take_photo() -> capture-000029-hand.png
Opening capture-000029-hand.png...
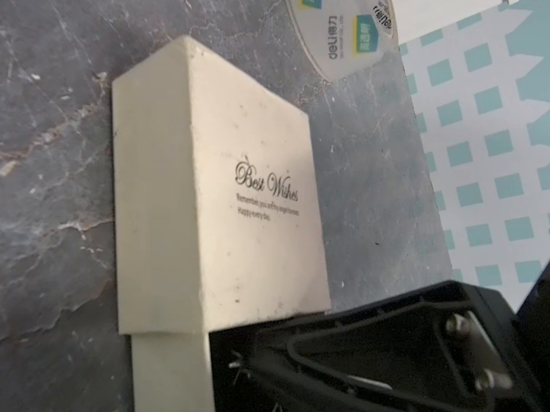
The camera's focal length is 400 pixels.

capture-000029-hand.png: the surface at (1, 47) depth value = 100 millimeters.
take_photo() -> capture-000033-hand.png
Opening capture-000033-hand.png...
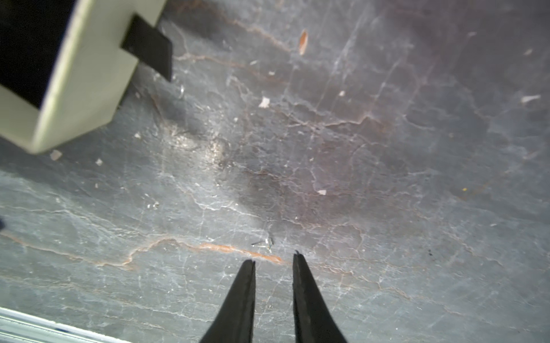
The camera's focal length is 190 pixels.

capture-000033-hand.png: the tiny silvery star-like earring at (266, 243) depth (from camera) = 119 millimeters.
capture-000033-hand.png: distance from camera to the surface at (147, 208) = 105 millimeters.
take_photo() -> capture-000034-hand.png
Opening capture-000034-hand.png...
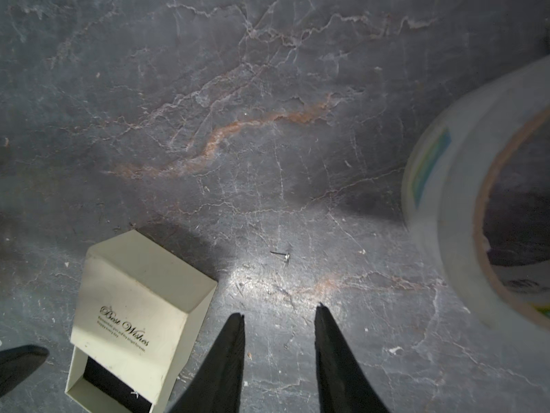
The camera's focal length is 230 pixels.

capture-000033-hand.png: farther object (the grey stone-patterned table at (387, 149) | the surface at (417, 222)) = The surface at (417, 222).
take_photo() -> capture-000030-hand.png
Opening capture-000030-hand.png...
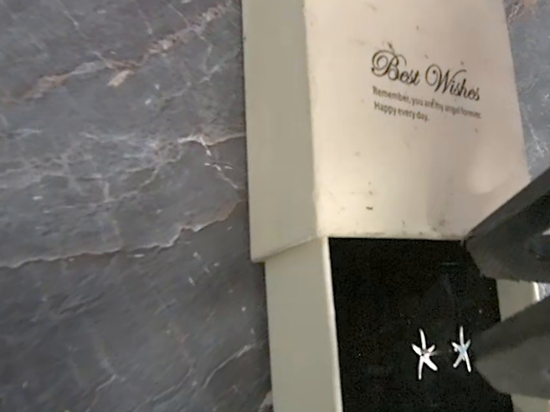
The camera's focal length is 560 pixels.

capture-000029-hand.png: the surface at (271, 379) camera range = 124 millimeters.
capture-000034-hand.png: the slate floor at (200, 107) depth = 149 millimeters.
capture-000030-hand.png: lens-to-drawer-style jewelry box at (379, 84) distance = 141 millimeters.
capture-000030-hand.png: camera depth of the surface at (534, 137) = 225 millimeters.
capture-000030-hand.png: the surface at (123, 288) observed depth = 139 millimeters.
